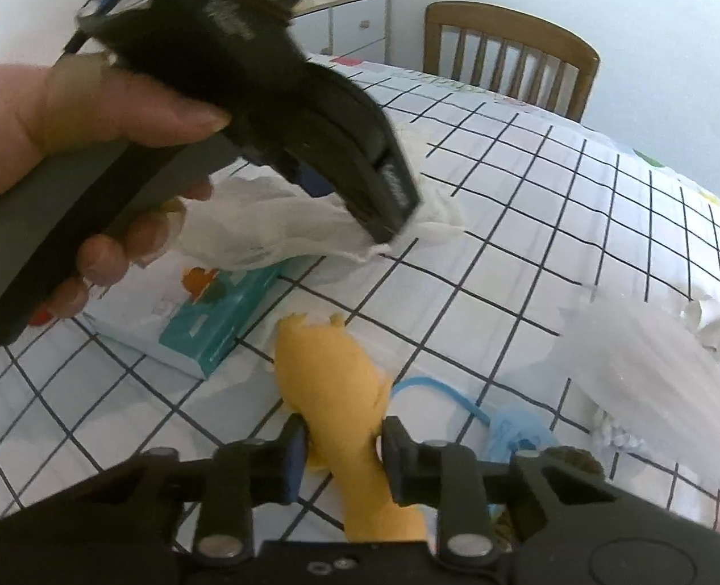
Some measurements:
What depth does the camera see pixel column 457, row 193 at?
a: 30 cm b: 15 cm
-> a: 30 cm
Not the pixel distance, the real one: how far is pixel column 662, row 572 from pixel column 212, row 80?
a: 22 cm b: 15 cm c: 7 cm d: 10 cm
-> b: 15 cm
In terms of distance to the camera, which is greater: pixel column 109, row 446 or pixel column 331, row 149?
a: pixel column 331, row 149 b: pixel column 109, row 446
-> b: pixel column 109, row 446
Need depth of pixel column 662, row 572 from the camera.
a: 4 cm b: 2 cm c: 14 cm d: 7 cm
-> a: 4 cm
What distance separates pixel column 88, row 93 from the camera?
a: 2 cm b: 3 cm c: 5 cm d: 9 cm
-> d: 9 cm
